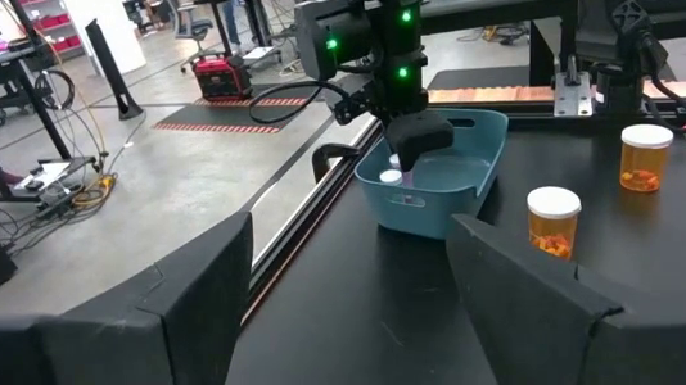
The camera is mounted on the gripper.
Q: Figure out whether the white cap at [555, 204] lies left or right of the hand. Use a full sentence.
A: To center on the white cap at [555, 204], the arm must translate right.
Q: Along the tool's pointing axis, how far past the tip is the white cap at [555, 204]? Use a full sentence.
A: Looking down the gripper's axis, the fingertips are behind the white cap at [555, 204] by 25.9 centimeters.
